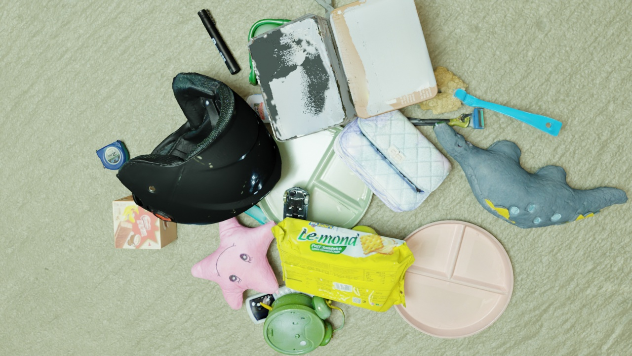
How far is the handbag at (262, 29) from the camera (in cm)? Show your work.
Edges: (284, 19), (250, 84)
True span parallel to the image plane: about 13.3 cm
Apparent span = sqrt((284 - 250)^2 + (84 - 19)^2) = 73 px
Focal length: about 450 px
Distance = focal length * true span / apparent span = 450 * 13.3 / 73 = 82.0 cm
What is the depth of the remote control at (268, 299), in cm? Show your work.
Edges: (253, 322), (294, 289)
True span parallel to the image plane: about 10.4 cm
Apparent span = sqrt((294 - 253)^2 + (322 - 289)^2) = 53 px
Distance = focal length * true span / apparent span = 450 * 10.4 / 53 = 88.3 cm
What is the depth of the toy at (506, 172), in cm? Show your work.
Edges: (435, 124), (617, 203)
True span parallel to the image plane: about 34.6 cm
Apparent span = sqrt((617 - 435)^2 + (203 - 124)^2) = 198 px
Distance = focal length * true span / apparent span = 450 * 34.6 / 198 = 78.6 cm
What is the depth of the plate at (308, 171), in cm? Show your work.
Edges: (257, 203), (370, 203)
True span parallel to the image plane: about 21.5 cm
Apparent span = 370 - 257 = 113 px
Distance = focal length * true span / apparent span = 450 * 21.5 / 113 = 85.6 cm
